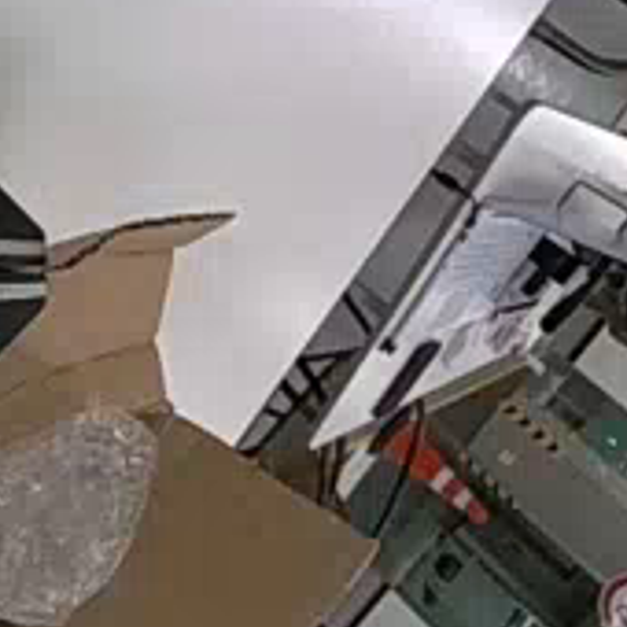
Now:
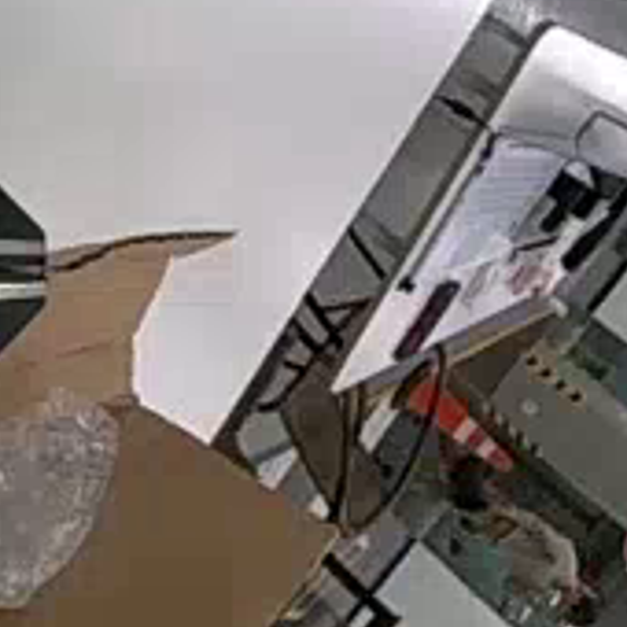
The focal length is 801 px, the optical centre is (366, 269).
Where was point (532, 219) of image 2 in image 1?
[514, 282]
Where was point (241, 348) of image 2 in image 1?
[226, 419]
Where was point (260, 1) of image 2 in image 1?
[260, 114]
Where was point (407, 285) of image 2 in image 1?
[389, 346]
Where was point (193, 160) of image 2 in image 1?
[191, 253]
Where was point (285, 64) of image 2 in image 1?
[281, 166]
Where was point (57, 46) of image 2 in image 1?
[72, 161]
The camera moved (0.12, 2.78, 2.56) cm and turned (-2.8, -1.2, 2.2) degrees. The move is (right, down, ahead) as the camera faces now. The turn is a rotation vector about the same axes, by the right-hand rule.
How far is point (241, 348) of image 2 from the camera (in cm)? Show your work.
Match in image 1: (226, 419)
Lens distortion: small
Corrected for the turn = (226, 419) rotated by (2.8, 1.2, -2.2) degrees = (249, 383)
Disparity in y = 383 − 348 = 35 px
Pixels from centre = 383 − 269 = 114 px
Depth = (focal length × move down − pixels from centre × move ahead) ÷ disparity = (801 × 2.78 − 114 × 2.56) ÷ 35 = (2226.78 − 291.84) ÷ 35 = 1934.94 ÷ 35 = 55.3 cm
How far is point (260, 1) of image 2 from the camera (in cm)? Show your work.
Match in image 1: (260, 114)
Lens distortion: small
Corrected for the turn = (260, 114) rotated by (2.8, 1.2, -2.2) degrees = (269, 77)
Disparity in y = 77 − 1 = 76 px
Pixels from centre = 77 − 269 = -192 px
Depth = (focal length × move down − pixels from centre × move ahead) ÷ disparity = (801 × 2.78 − (-192) × 2.56) ÷ 76 = (2226.78 − (-491.52)) ÷ 76 = 2718.3 ÷ 76 = 35.8 cm
